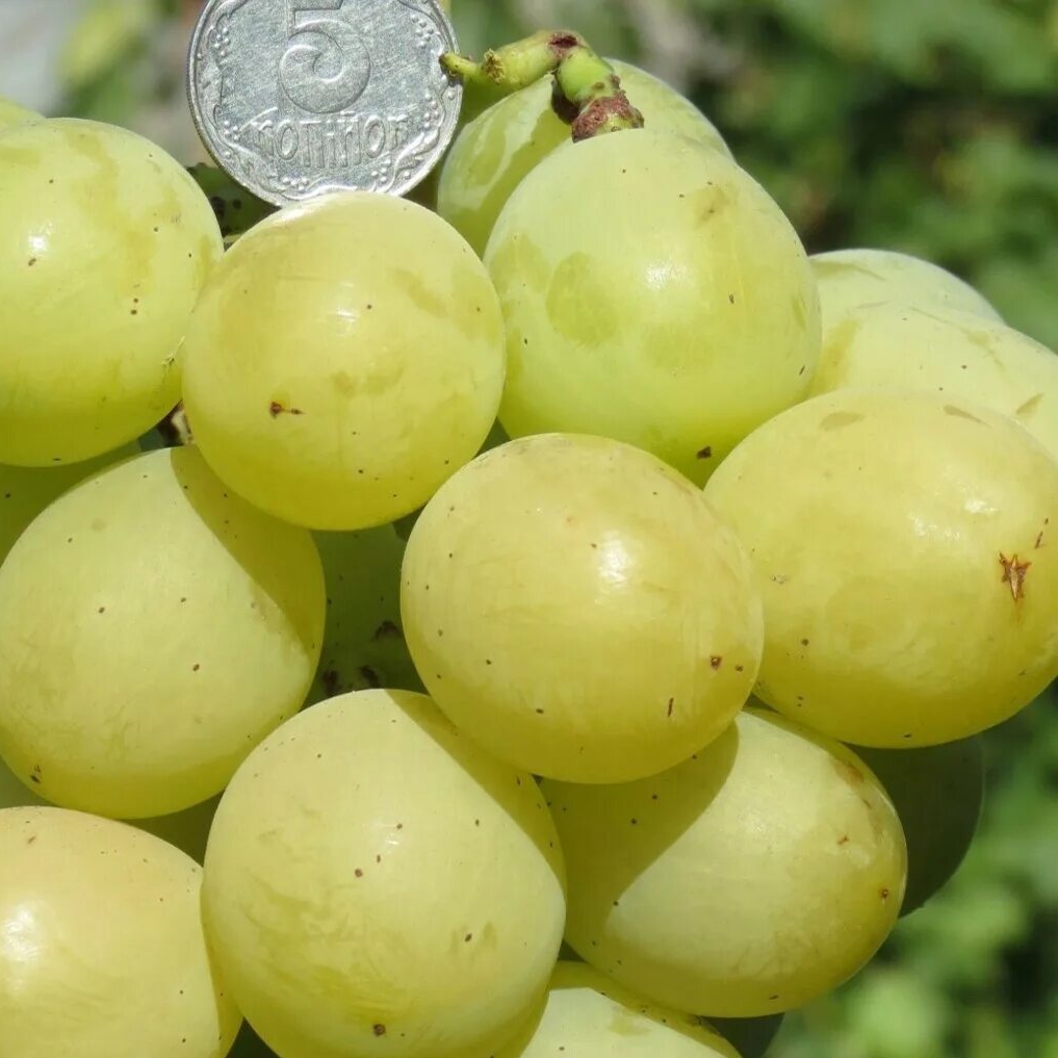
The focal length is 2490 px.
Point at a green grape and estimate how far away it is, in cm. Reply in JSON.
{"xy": [383, 896], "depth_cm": 19.6}
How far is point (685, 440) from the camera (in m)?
0.215
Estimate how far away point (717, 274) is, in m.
0.211
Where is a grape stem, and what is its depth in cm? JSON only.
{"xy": [567, 73], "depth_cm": 23.2}
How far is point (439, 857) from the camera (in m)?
0.198
